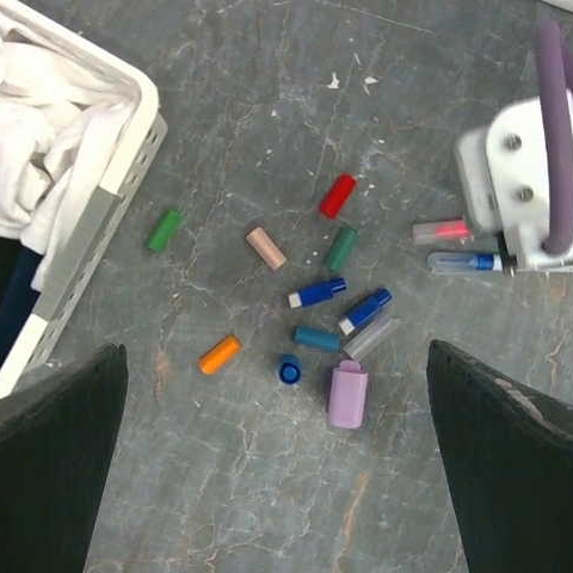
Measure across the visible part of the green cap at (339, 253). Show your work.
Real span ≈ 3.2 cm
Edges: (331, 270), (352, 228)
Apparent span = √((352 - 331)² + (270 - 228)²) = 47 px
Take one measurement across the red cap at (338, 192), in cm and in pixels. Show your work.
Real span ≈ 3.2 cm
Edges: (325, 215), (349, 176)
Apparent span = √((349 - 325)² + (215 - 176)²) = 46 px
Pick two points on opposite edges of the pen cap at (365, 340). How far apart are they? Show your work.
Real span ≈ 4.1 cm
Edges: (349, 356), (392, 317)
Apparent span = √((392 - 349)² + (356 - 317)²) = 58 px
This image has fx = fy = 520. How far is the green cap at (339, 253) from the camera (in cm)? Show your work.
Distance from the camera = focal length · real span / apparent span = 520 · 3.2 / 47 = 35.4 cm
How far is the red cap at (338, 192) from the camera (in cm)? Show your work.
Distance from the camera = focal length · real span / apparent span = 520 · 3.2 / 46 = 36.2 cm
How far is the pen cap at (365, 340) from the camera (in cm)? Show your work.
Distance from the camera = focal length · real span / apparent span = 520 · 4.1 / 58 = 36.8 cm
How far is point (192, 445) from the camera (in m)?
0.373
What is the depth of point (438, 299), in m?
0.364
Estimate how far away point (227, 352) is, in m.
0.360
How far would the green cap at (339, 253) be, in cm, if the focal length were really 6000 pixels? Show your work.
Distance from the camera = focal length · real span / apparent span = 6000 · 3.2 / 47 = 408.5 cm
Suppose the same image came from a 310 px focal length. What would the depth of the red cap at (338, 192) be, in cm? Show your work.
Distance from the camera = focal length · real span / apparent span = 310 · 3.2 / 46 = 21.6 cm
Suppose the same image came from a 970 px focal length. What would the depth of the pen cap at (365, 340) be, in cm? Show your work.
Distance from the camera = focal length · real span / apparent span = 970 · 4.1 / 58 = 68.6 cm
